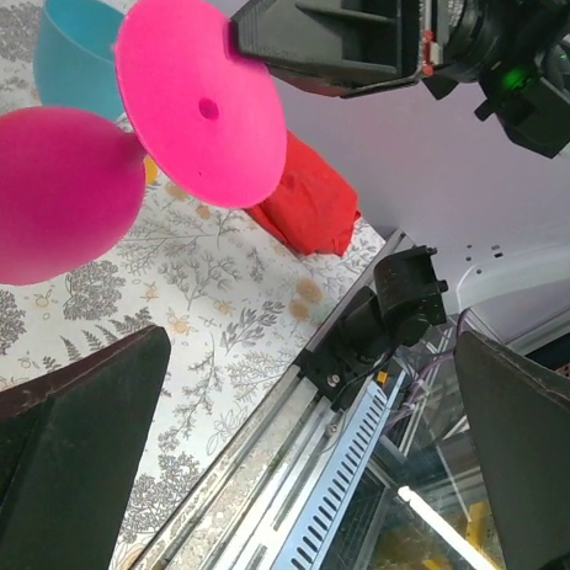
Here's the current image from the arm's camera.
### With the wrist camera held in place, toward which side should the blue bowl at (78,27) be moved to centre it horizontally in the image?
Right

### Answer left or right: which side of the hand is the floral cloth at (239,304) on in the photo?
Left

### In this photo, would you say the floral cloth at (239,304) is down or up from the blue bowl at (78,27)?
Down

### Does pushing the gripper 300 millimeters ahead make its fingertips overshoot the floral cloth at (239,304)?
Yep

